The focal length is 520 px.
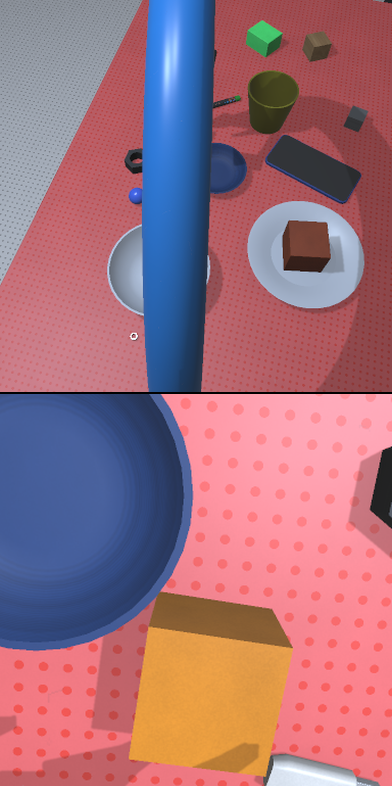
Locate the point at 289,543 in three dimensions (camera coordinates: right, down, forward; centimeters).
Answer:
(3.6, -1.8, 19.8)

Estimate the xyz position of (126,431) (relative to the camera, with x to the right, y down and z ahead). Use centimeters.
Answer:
(-2.4, -5.4, 18.1)

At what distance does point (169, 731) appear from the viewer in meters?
0.17

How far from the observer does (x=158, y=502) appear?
18.2 centimetres

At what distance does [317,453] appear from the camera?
7.47 inches

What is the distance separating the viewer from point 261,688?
0.16 m

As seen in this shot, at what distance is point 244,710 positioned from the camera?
16.5cm

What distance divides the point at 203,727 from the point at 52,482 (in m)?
0.10

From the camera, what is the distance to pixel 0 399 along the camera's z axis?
180 millimetres

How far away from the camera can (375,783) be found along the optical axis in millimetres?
217

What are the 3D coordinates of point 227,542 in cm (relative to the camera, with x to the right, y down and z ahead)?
(1.2, -1.8, 19.8)

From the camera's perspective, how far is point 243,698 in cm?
16.4

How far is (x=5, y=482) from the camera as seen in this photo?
0.19 meters
